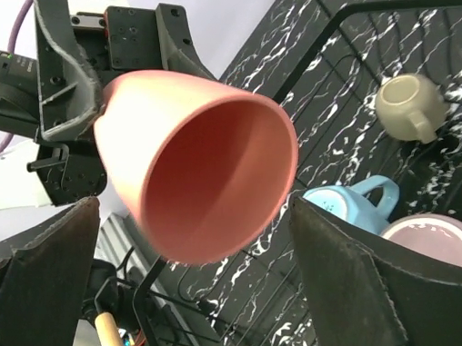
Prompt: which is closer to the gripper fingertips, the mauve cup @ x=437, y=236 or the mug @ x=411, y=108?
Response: mauve cup

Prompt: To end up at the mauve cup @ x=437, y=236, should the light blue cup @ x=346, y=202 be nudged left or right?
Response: right

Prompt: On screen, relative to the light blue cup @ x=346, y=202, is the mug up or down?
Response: up

